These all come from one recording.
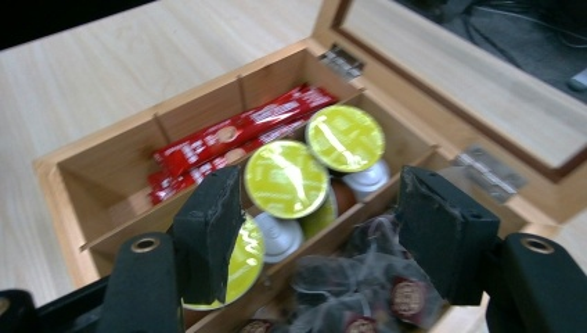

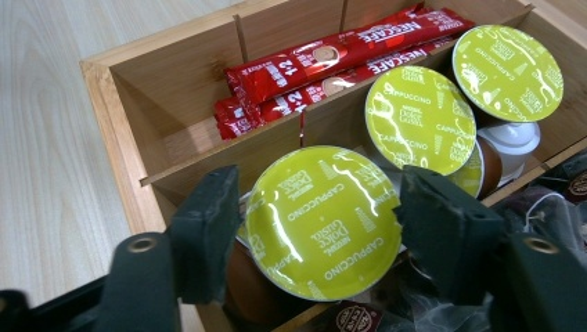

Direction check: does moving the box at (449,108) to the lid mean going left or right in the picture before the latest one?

left

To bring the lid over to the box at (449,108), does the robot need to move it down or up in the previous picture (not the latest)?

up

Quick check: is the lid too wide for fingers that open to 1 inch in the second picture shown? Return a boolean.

true

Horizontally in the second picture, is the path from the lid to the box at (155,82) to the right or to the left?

left

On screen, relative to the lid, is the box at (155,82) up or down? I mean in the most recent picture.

up

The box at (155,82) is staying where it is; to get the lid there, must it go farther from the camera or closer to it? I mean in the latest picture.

farther

